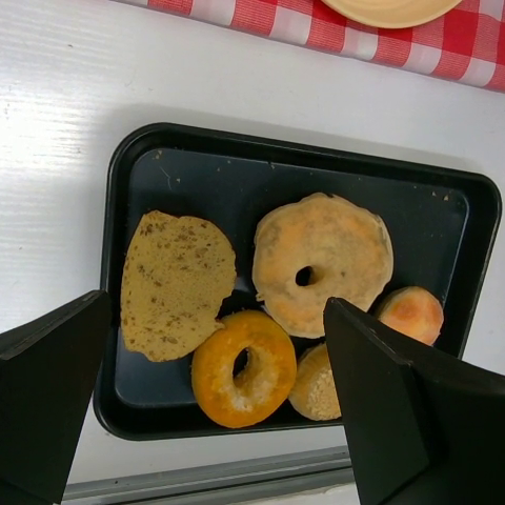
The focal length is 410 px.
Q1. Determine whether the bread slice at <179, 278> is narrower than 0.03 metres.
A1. No

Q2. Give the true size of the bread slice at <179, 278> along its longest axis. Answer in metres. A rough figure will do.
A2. Looks like 0.11 metres.

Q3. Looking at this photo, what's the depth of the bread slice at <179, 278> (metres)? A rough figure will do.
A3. Maybe 0.30 metres.

